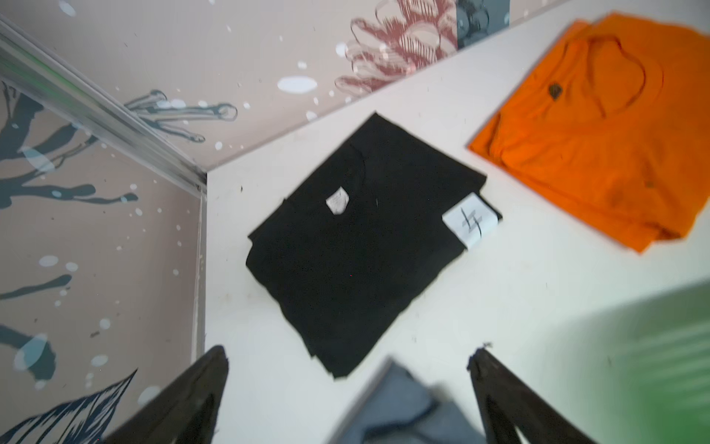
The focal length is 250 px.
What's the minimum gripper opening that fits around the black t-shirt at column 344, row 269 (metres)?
The black t-shirt at column 344, row 269 has a width of 0.289 metres.
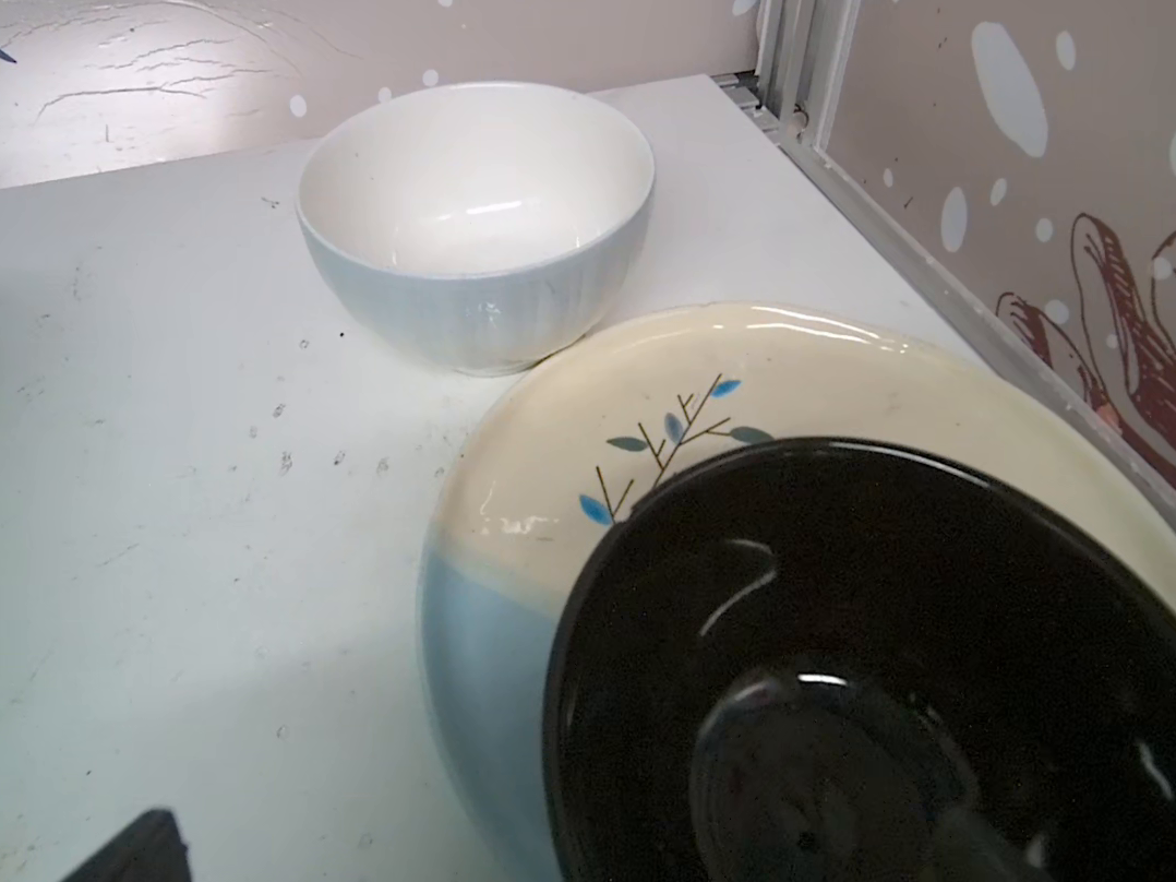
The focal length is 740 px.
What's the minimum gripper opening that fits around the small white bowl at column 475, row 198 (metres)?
The small white bowl at column 475, row 198 has a width of 0.117 metres.
